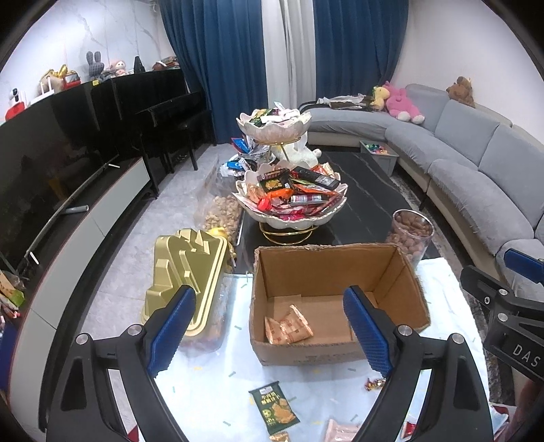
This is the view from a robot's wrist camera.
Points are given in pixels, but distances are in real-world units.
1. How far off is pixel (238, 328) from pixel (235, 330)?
0.9 cm
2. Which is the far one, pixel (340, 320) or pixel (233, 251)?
Pixel (233, 251)
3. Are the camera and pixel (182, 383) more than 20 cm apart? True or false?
True
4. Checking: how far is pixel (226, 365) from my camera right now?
30.9 cm
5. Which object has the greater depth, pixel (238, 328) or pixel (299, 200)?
Pixel (299, 200)
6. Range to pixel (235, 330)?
36.0 cm
